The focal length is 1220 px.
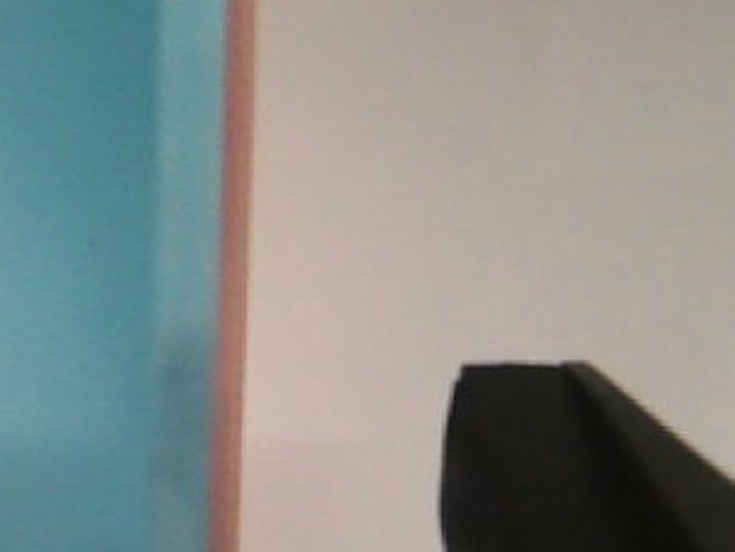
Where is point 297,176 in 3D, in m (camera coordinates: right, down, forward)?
(-0.012, -0.016, 0.203)

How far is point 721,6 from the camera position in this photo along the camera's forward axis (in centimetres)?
19.4

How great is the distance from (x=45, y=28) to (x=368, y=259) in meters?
0.066

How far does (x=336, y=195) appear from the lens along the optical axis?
20.4 centimetres

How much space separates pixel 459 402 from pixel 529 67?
0.317ft

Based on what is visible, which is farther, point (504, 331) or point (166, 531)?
point (504, 331)

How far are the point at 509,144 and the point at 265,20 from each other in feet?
0.145

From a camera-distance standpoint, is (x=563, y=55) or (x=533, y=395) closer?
(x=533, y=395)

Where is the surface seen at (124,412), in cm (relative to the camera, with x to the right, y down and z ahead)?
(-4.2, 2.4, 21.2)

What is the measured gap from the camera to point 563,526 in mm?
98

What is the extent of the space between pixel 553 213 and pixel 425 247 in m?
0.021

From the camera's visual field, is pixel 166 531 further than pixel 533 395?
Yes

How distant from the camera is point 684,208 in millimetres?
205

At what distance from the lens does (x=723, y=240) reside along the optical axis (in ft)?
0.680

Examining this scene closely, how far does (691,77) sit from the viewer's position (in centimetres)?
19.7

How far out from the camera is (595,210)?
0.205 m

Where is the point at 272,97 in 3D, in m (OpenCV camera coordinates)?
(-0.015, -0.029, 0.198)

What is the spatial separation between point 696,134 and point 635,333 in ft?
0.115

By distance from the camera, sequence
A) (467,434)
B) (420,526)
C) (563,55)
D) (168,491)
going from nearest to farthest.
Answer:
1. (467,434)
2. (168,491)
3. (563,55)
4. (420,526)

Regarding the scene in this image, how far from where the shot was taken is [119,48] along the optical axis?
0.624ft

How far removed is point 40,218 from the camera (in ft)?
0.652

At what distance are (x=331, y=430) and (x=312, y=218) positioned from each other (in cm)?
3.9

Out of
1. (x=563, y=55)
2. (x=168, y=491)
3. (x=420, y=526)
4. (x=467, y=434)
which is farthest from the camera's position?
(x=420, y=526)
